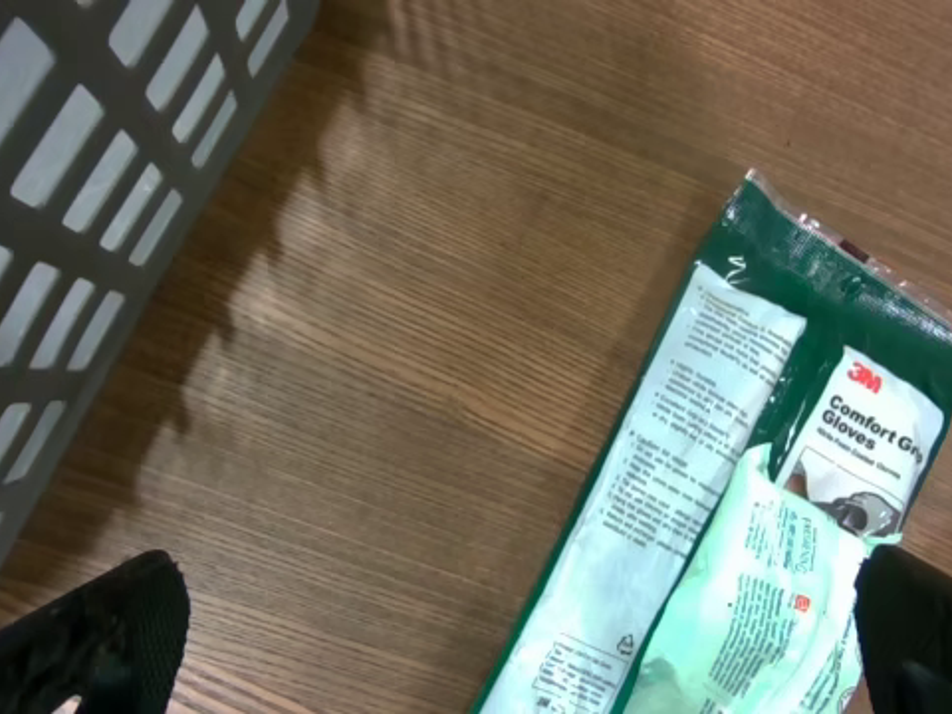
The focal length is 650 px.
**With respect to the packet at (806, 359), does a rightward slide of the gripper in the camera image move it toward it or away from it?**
toward it

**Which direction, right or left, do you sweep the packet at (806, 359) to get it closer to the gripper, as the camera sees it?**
left

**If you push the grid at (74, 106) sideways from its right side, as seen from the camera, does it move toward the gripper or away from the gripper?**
away from the gripper

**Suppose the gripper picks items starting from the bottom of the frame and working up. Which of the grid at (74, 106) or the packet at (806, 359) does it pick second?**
the grid

